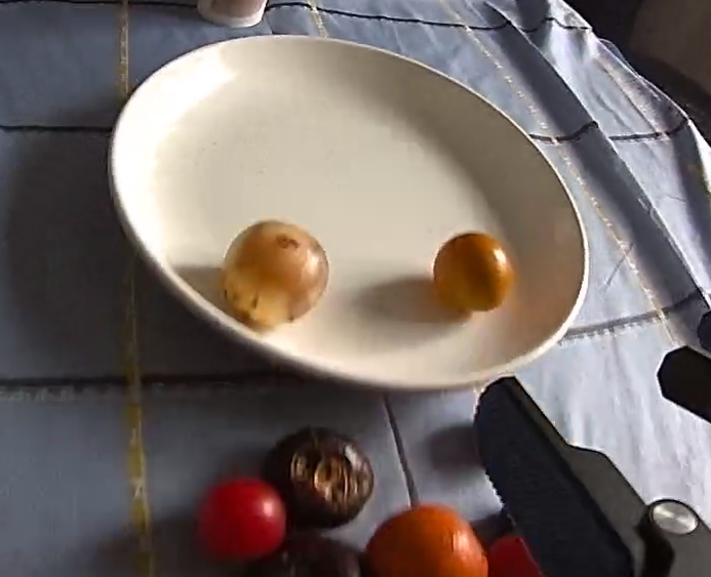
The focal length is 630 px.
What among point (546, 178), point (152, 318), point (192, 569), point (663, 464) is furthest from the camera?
point (546, 178)

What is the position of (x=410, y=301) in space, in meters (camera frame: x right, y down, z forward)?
(0.027, 0.007, 0.312)

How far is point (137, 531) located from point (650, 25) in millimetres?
1817

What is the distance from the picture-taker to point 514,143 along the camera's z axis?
387mm

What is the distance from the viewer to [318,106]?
390mm

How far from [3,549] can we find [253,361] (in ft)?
0.43

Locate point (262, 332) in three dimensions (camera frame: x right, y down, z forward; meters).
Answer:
(-0.038, 0.018, 0.259)

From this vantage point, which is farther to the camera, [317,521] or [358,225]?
[358,225]

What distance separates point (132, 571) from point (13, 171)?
0.21m

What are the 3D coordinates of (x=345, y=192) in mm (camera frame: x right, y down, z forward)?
(-5, -54, 351)

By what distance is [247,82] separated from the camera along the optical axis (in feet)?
1.20

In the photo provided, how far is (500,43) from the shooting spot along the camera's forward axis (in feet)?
1.82

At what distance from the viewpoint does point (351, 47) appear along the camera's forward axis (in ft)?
1.30

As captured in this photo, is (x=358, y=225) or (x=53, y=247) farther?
(x=358, y=225)

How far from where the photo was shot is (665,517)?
0.08 m

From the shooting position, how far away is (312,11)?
0.48 metres

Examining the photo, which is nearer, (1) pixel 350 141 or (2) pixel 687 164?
(1) pixel 350 141

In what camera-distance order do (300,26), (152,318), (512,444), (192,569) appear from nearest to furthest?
1. (512,444)
2. (192,569)
3. (152,318)
4. (300,26)

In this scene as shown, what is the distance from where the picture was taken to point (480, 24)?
0.57 m

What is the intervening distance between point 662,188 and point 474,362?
29.0 centimetres

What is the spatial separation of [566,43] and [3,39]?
1.674 ft

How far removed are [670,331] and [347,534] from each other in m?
0.25

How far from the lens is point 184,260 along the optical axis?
0.914ft
